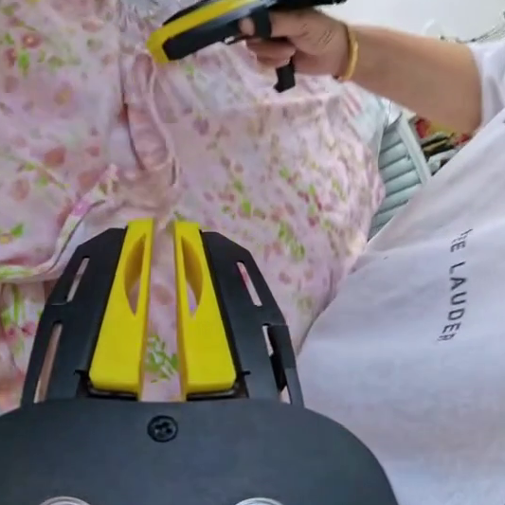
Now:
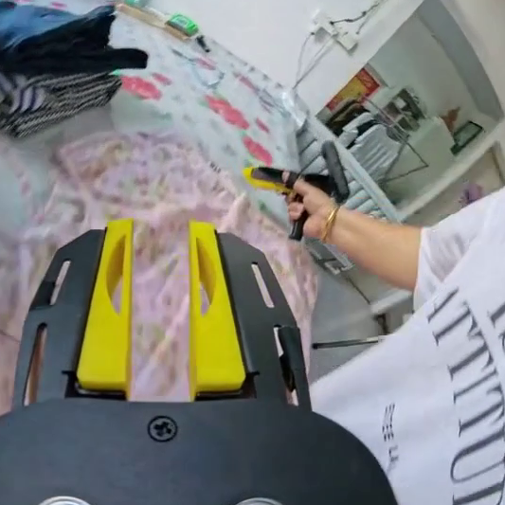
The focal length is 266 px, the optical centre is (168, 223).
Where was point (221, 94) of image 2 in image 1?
hidden
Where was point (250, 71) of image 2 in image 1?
hidden
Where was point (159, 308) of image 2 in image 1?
[257, 91]
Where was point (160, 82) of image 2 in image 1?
hidden
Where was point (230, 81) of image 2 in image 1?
hidden
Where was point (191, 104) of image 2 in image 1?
hidden
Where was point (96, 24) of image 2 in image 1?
out of view
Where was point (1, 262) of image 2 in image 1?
[149, 9]
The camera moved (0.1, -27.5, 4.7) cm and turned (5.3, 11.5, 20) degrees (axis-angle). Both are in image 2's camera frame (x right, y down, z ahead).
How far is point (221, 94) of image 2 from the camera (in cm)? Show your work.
In image 1: hidden, so can't triangulate
Depth by eye ≈ 94.3 cm
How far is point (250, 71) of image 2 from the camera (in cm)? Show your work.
In image 1: hidden, so can't triangulate
Depth by eye ≈ 143.9 cm
